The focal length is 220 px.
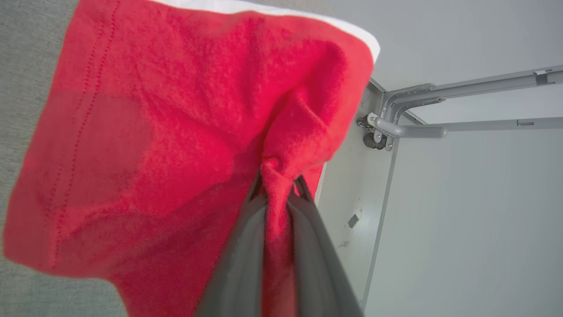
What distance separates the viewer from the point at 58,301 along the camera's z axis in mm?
134

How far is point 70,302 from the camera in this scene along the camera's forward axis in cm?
13.8

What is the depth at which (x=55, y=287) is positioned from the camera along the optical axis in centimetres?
13.1
